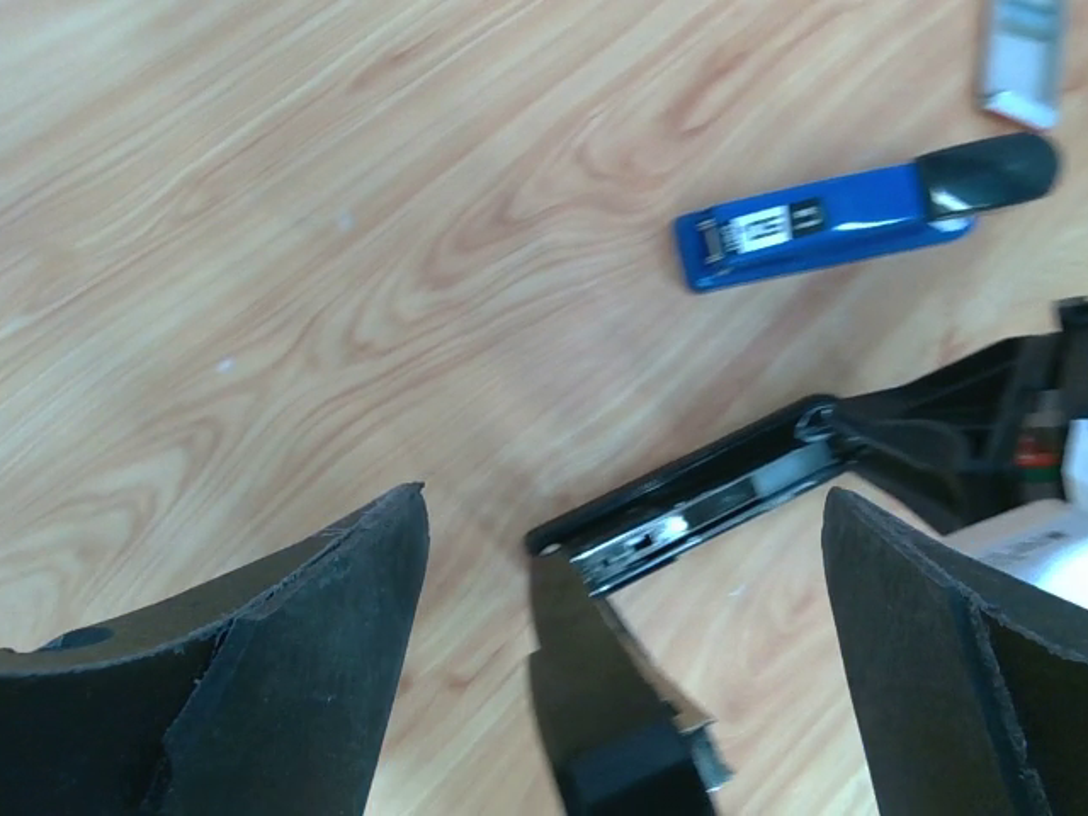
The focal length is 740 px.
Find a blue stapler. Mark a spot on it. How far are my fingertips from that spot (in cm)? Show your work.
Where the fingertips would meet: pixel (623, 501), depth ≈ 14.9 cm
Blue stapler: pixel (900, 208), depth ≈ 27.8 cm
Forward = object depth - fingertip depth = 27.8 - 14.9 = 12.9 cm
Right of the fingertips ≈ 10.4 cm
Down from the fingertips ≈ -9.6 cm
Total distance = √(forward² + right² + down²) = √(12.9² + 10.4² + (-9.6)²) = 19.2 cm
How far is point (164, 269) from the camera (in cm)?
24.3
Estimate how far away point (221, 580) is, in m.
0.094
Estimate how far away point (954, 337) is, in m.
0.345
